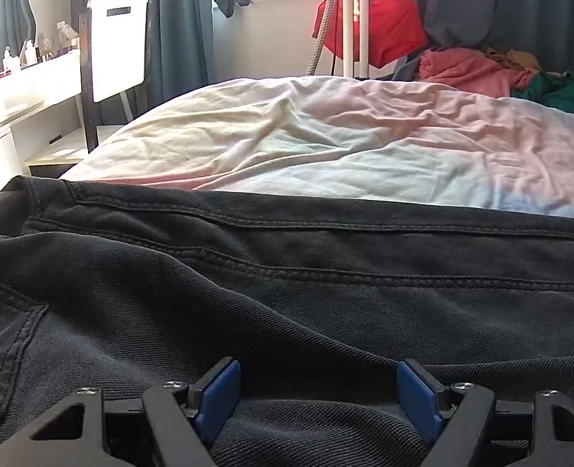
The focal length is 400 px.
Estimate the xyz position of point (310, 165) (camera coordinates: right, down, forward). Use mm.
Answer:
(23, -68, 394)

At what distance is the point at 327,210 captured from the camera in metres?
0.272

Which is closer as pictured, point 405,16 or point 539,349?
point 539,349

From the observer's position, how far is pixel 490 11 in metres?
1.304

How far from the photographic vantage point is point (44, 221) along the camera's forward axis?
0.240 m

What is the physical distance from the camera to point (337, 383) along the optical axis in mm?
156

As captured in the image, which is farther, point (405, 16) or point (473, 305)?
point (405, 16)

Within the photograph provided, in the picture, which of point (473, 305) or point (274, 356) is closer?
point (274, 356)

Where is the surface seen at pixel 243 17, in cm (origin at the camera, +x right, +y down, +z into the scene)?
(-22.5, -103.2, 168.0)

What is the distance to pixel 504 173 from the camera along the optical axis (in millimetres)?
394

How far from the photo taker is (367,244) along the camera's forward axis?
247 mm

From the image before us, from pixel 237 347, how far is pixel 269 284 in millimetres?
63

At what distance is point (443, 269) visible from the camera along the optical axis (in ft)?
0.743

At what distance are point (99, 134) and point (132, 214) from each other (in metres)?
1.379

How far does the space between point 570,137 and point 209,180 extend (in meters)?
0.546

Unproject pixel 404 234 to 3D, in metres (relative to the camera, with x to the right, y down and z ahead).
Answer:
(0.077, 0.000, 0.254)

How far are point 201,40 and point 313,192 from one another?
1612 mm

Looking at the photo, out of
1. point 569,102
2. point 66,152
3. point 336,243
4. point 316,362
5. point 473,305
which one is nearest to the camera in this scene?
point 316,362

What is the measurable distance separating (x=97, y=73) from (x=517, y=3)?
1.660 meters

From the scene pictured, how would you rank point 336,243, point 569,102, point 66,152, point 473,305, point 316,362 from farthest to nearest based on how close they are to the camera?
point 66,152 → point 569,102 → point 336,243 → point 473,305 → point 316,362

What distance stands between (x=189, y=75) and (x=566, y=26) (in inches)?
68.30

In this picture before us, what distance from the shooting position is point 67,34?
140.2 centimetres

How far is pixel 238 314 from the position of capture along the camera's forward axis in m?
0.167
